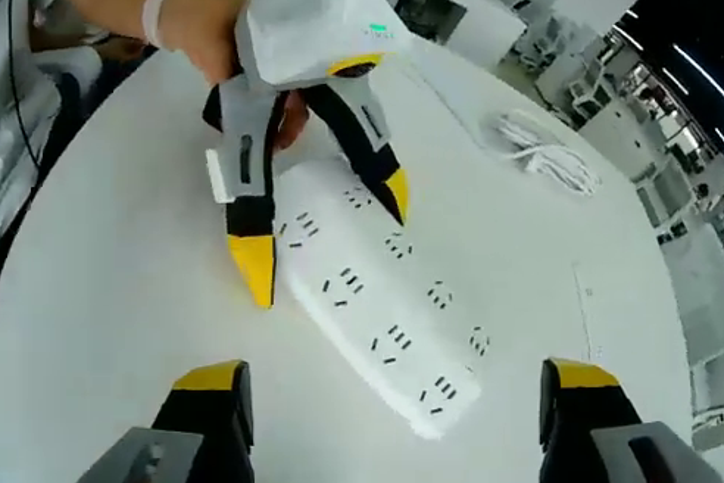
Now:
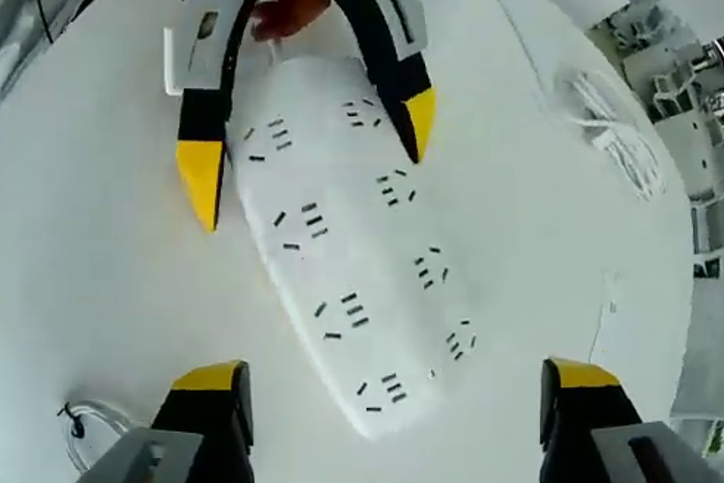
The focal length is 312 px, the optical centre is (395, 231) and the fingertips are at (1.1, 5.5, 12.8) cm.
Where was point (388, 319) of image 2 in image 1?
[424, 338]
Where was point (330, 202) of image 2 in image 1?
[358, 265]
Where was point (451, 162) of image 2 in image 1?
[425, 219]
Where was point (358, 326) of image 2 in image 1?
[405, 348]
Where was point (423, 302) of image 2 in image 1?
[443, 320]
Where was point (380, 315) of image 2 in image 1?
[417, 336]
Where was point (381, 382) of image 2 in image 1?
[435, 386]
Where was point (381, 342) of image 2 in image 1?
[425, 355]
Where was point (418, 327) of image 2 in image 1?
[446, 338]
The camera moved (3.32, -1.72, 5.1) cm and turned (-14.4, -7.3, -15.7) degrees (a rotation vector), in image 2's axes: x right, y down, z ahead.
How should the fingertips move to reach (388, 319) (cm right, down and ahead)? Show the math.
Match in image 1: (424, 338)
Lens distortion: small
Without the rotation = (424, 338) rotated by (14.4, 7.3, 15.7) degrees = (443, 266)
Shift in x = 443 - 388 = 55 px
Pixels from centre = 443 - 395 = 48 px
Depth = (focal length · move right - pixels from centre · move ahead) / shift = (312 · 3.32 - 48 · 5.1) / 55 = (1035.84 - 244.8) / 55 = 791.04 / 55 = 14.4 cm
Right of the camera = (x - centre x) · depth / focal length = (388 - 395) · 14.4 / 312 = -0.3 cm
Down from the camera = (y - centre y) · depth / focal length = (319 - 231) · 14.4 / 312 = 4.1 cm
From the fingertips = (right, down, depth) - fingertips = (-0.3, 4.1, 14.4) - (1.1, 5.5, 12.8) = (-1.4, -1.4, 1.6) cm
Would closing now pinch that exact spot? no
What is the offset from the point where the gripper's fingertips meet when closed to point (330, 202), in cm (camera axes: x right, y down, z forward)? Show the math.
Match in image 1: (358, 265)
Lens distortion: small
Without the rotation = (358, 265) rotated by (14.4, 7.3, 15.7) degrees = (400, 181)
Shift in x = 400 - 330 = 70 px
Pixels from centre = 400 - 395 = 5 px
Depth = (focal length · move right - pixels from centre · move ahead) / shift = (312 · 3.32 - 5 · 5.1) / 70 = (1035.84 - 25.5) / 70 = 1010.34 / 70 = 14.4 cm
Right of the camera = (x - centre x) · depth / focal length = (330 - 395) · 14.4 / 312 = -3.0 cm
Down from the camera = (y - centre y) · depth / focal length = (202 - 231) · 14.4 / 312 = -1.3 cm
From the fingertips = (right, down, depth) - fingertips = (-3.0, -1.3, 14.4) - (1.1, 5.5, 12.8) = (-4.1, -6.8, 1.6) cm
Would closing now pinch that exact spot? no
